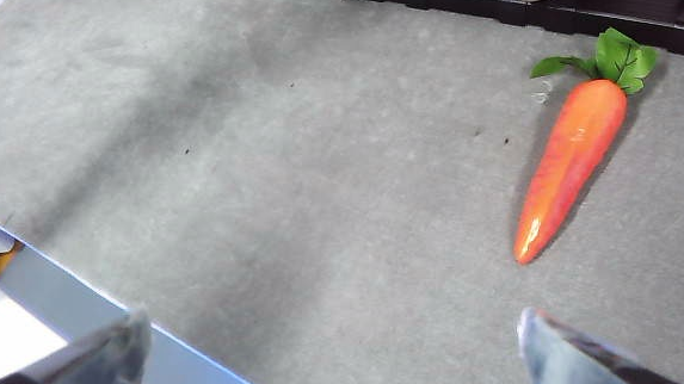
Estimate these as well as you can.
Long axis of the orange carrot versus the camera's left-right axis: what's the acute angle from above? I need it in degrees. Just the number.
55
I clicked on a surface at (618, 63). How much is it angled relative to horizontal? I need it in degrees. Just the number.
24
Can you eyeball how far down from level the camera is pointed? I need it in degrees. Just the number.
55
